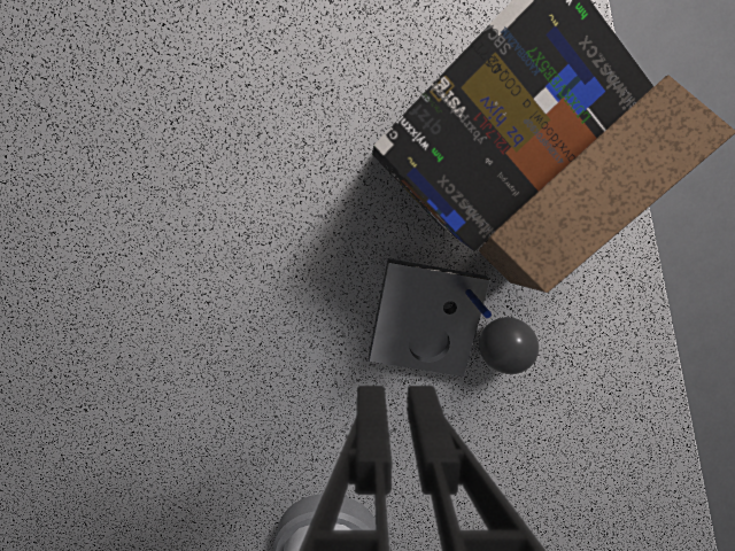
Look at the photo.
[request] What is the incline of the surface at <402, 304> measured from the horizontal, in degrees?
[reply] Roughly 0°.
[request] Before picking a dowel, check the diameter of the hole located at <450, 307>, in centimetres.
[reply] Roughly 1.0 cm.
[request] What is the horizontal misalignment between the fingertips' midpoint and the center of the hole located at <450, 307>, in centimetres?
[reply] Roughly 5.7 cm.
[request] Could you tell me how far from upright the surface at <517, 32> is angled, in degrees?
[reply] Roughly 90°.
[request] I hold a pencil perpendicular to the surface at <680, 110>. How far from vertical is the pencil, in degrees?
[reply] Roughly 20°.
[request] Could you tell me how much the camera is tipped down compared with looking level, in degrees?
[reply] Roughly 75°.
